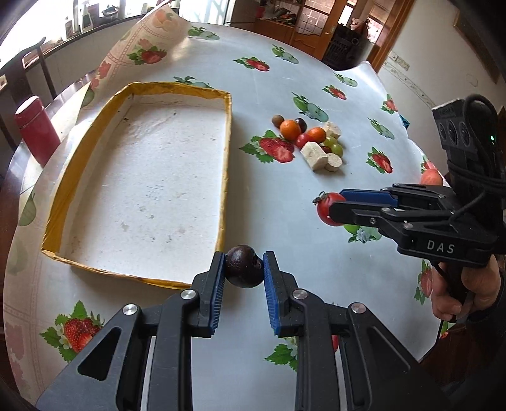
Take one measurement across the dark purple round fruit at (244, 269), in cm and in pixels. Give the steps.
True span ≈ 2.8 cm
Edge pixels: (244, 244), (244, 288)
Span in pixels = 288 − 244 = 44 px
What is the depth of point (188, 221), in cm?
20.6
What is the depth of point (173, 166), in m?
0.238
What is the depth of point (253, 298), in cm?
18.0
